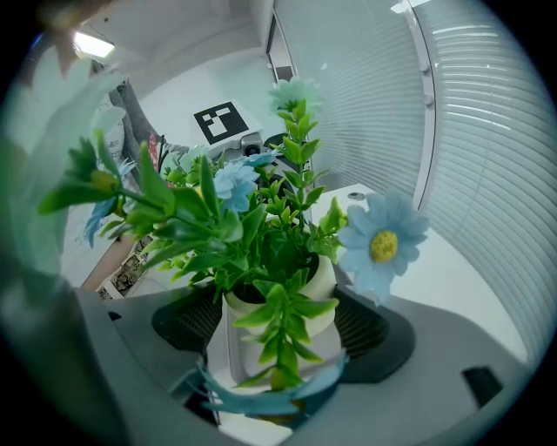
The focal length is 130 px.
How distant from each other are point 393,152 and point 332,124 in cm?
47.9

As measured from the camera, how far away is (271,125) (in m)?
1.821

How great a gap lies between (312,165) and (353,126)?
74.3cm

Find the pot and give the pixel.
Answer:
[318, 287]

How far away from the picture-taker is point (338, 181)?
89.3 cm

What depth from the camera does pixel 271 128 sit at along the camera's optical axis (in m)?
1.846

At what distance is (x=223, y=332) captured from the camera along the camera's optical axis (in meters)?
0.189

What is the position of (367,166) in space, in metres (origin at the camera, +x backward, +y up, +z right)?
(-0.560, 0.273, 0.444)

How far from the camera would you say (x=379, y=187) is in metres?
0.531

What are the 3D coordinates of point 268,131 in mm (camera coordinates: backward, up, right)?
(-1862, 1438, -164)

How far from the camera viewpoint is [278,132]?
6.204 feet

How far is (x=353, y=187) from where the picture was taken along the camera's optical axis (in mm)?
512

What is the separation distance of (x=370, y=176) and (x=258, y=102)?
2.045 m

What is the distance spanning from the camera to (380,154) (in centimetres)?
45.1
